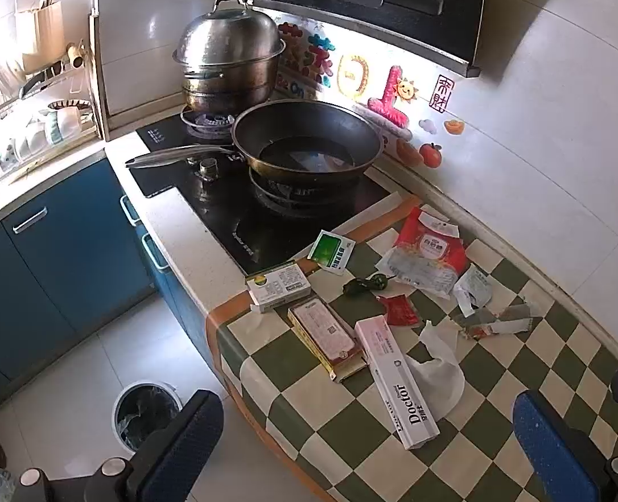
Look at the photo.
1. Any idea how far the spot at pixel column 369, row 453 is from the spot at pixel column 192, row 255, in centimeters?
45.9 cm
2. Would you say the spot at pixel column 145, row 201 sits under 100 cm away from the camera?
Yes
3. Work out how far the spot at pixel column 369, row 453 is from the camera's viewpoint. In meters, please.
0.392 m
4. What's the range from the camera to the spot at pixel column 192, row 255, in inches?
24.6 in
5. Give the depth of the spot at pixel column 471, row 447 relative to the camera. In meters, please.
0.391 m
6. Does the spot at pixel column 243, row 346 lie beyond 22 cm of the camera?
Yes
